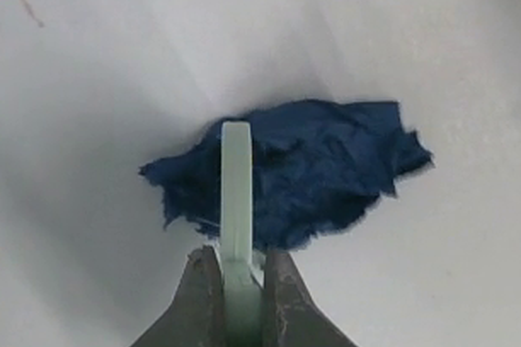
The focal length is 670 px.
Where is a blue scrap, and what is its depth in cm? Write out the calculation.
Location: (327, 159)
Endpoints: (264, 110), (313, 235)
Span in the image = sqrt((313 - 264)**2 + (235 - 110)**2) = 134 px
Real span ~ 6.4 cm
Depth = focal length * real span / span in the image = 670 * 6.4 / 134 = 32.0 cm
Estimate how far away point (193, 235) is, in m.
0.321
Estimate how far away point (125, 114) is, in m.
0.304
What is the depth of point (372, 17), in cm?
31.3
